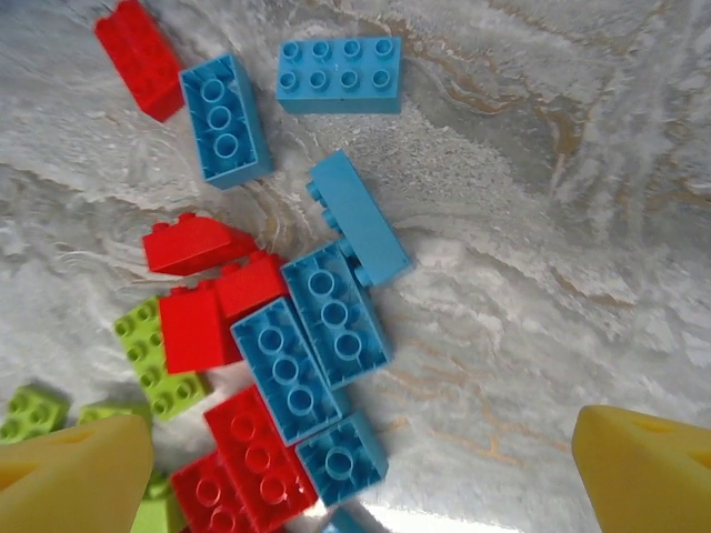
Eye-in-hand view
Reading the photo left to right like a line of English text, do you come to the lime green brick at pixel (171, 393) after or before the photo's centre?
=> before
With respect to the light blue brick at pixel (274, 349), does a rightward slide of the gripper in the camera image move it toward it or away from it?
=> away from it
